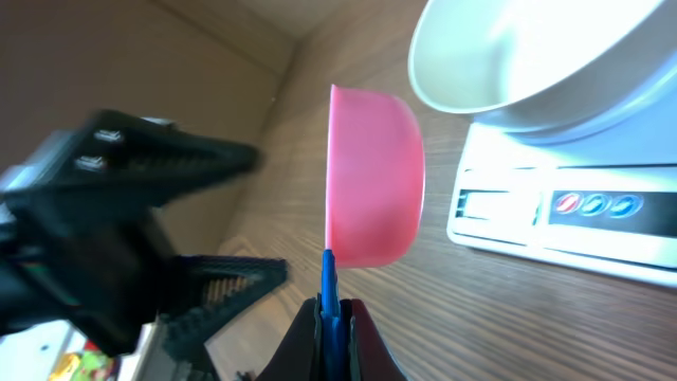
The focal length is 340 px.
Where along the depth axis is the surface at (97,323), counting from the camera?

roughly 6.4 inches

How far is the surface at (38,352) from me, looking through this camera?

roughly 69.8 inches

Distance of the surface at (359,186) from the lens?

roughly 4.4 inches

I'd like the distance from the camera to the surface at (443,82).

roughly 10.2 inches

